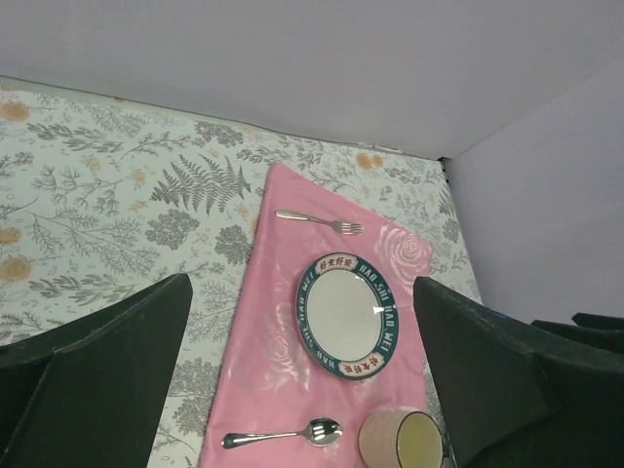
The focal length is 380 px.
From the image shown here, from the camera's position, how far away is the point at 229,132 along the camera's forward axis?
631 mm

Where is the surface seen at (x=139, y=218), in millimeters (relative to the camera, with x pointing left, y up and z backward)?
(219, 25, -506)

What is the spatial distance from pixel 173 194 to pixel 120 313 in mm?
471

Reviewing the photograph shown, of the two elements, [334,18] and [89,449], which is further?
[334,18]

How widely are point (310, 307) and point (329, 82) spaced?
358 millimetres

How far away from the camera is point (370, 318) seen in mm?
637

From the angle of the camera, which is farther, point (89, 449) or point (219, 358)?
point (219, 358)

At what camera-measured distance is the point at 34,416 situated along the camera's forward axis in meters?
0.065

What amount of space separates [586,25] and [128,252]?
75.2cm

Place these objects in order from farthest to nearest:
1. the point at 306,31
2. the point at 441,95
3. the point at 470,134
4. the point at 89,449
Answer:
the point at 470,134, the point at 441,95, the point at 306,31, the point at 89,449

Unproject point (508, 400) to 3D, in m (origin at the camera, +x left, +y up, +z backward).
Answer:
(-0.043, -0.035, -0.081)

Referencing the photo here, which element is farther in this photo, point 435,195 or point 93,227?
point 435,195

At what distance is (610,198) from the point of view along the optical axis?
0.674 meters

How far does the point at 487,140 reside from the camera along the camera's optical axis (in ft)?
2.871

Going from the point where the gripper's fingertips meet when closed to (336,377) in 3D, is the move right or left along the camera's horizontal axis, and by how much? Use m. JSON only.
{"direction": "right", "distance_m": 0.050}

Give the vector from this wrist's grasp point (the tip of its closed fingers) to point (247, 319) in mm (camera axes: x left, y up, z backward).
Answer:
(78, -95, -380)

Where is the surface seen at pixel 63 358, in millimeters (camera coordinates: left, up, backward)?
(46, -23, -72)

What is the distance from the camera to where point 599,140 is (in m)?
0.692

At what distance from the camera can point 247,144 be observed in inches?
25.21

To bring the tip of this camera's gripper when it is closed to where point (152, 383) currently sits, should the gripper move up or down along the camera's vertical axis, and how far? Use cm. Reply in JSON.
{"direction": "down", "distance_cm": 2.6}

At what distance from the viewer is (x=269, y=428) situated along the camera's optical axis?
0.499m

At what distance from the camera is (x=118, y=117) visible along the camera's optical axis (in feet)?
1.761

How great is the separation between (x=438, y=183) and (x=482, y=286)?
25.5 cm

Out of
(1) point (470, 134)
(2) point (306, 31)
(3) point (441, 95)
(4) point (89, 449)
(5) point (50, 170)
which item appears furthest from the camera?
(1) point (470, 134)

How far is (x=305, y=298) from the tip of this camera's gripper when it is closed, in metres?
0.440

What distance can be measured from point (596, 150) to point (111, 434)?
866 mm

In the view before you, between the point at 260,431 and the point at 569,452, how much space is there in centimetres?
48.9
